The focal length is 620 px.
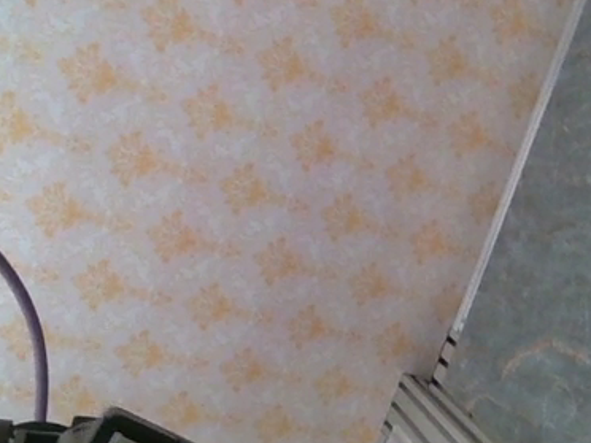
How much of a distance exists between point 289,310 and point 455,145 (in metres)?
0.289

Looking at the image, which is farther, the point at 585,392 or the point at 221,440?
the point at 221,440

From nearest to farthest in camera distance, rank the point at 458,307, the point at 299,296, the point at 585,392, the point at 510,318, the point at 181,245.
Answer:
the point at 585,392 → the point at 510,318 → the point at 181,245 → the point at 299,296 → the point at 458,307

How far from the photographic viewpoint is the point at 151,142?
67.6 centimetres

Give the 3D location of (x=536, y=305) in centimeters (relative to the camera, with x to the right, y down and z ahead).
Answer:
(24.8, 8.6, 61.8)

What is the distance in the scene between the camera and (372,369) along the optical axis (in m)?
0.811

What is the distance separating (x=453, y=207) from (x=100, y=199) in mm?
423

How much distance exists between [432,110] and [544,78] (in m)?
0.158

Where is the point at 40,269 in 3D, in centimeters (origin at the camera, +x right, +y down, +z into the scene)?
(-26.9, 5.1, 67.5)

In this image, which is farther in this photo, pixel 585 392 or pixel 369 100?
pixel 369 100

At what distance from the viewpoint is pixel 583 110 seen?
629 millimetres

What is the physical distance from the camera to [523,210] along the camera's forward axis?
67.8 cm

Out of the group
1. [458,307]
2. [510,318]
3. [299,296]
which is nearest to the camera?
[510,318]

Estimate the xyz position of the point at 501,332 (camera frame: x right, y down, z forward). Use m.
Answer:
(0.226, 0.122, 0.659)

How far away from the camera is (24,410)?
703 mm

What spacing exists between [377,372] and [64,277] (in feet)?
1.333

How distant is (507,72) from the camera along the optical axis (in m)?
0.765

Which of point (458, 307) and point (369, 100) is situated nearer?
point (369, 100)

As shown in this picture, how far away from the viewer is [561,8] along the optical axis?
765 mm

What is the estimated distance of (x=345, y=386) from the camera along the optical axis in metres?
0.807

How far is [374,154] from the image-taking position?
2.444 ft

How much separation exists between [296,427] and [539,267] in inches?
14.95

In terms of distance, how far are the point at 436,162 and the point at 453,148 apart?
2.8 centimetres
